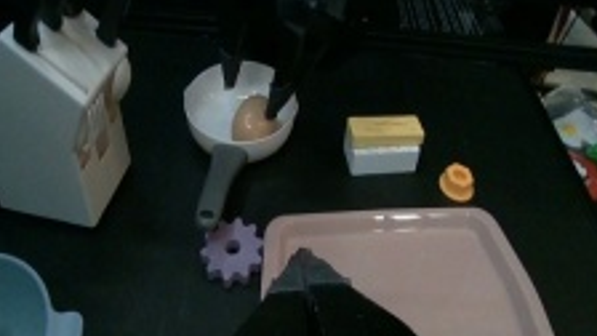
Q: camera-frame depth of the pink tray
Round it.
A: about 33 cm
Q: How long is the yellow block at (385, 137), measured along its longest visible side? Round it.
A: about 8 cm
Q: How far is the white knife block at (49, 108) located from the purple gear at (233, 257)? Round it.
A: about 16 cm
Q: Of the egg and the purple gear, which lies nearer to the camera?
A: the purple gear
